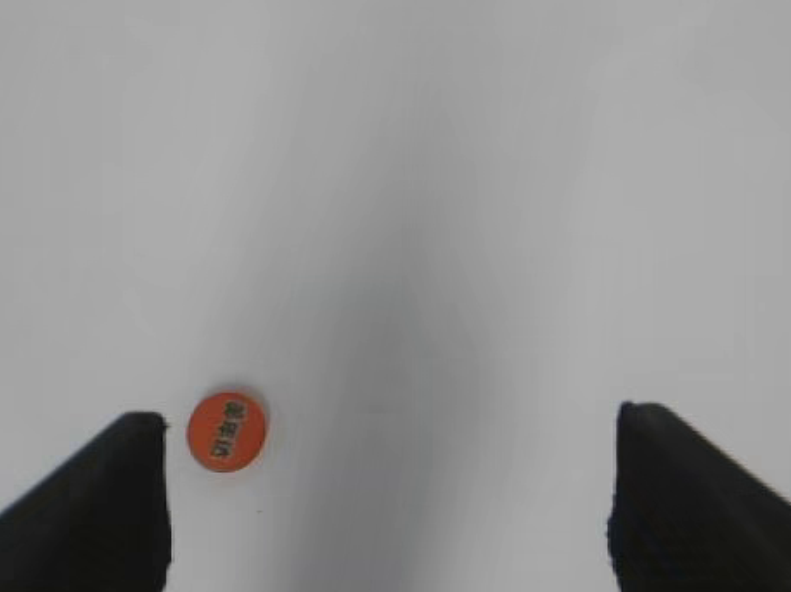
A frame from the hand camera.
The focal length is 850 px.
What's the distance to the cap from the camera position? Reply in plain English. 29.7cm from the camera.
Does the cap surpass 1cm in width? Yes
